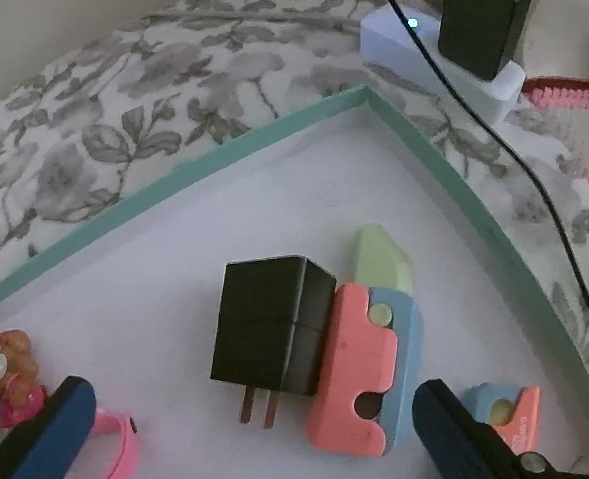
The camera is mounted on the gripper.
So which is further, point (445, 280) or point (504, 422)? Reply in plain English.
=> Point (445, 280), by depth.
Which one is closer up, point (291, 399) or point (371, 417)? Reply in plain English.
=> Point (371, 417) is closest.
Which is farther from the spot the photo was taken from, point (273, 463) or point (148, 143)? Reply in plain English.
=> Point (148, 143) is further.
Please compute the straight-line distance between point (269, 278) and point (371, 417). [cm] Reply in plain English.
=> It's about 6.6 centimeters.
